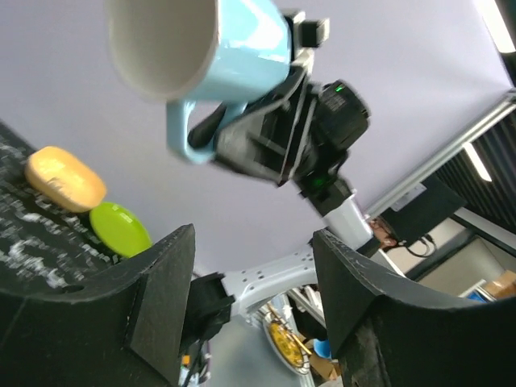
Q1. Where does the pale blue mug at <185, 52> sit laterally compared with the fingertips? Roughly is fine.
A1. Left by 4 centimetres.

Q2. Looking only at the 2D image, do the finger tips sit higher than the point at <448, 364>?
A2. Yes.

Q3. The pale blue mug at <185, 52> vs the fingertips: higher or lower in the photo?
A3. Higher.

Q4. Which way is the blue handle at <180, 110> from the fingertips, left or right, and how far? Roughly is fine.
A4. Left by 4 centimetres.

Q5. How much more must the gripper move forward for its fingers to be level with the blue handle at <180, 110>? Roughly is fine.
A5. 7 centimetres.

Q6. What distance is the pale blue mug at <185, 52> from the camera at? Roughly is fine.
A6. 16 centimetres.

